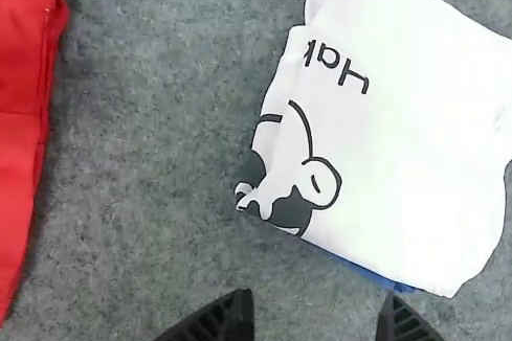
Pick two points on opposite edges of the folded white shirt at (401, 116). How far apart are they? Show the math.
Real size ~ 15.4 cm
Edge pixels: (344, 262), (446, 4)
Size in pixels = sqrt((446 - 344)**2 + (262 - 4)**2) = 277 px
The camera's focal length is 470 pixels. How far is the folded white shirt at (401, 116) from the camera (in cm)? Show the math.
Depth = focal length * real size / size in pixels = 470 * 15.4 / 277 = 26.1 cm
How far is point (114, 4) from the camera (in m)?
0.265
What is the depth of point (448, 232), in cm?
25.9
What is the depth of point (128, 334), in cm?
26.8
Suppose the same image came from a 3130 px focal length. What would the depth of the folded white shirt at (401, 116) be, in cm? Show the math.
Depth = focal length * real size / size in pixels = 3130 * 15.4 / 277 = 174.0 cm
